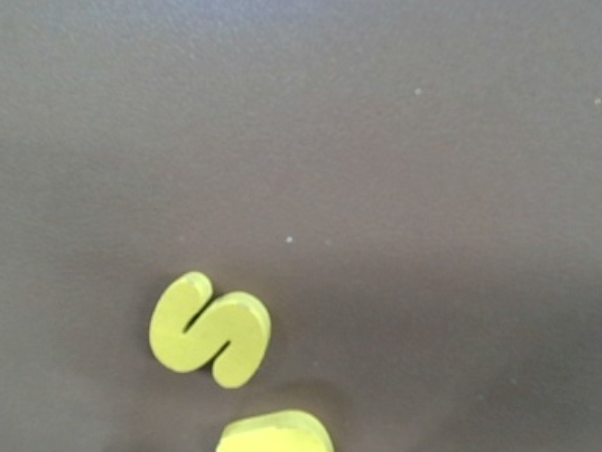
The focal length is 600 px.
camera to the point at (175, 314) distance pls
Answer: 0.125 m
camera to the point at (442, 241) distance pls
Answer: 0.126 m
camera to the point at (134, 179) distance pls
Answer: 0.129 m
camera to the point at (251, 427) distance pls
Answer: 0.131 m
camera to the point at (10, 283) distance pls
Answer: 0.135 m
camera to the point at (596, 28) distance pls
Answer: 0.118 m
